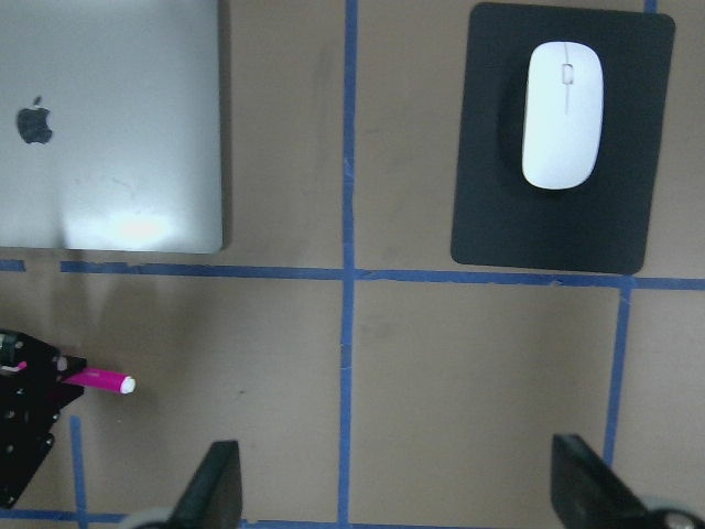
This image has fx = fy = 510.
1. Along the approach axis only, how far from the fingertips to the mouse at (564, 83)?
243 millimetres
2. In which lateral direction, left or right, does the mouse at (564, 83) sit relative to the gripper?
right
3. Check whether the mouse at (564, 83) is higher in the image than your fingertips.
yes
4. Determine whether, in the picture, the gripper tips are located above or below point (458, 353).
below
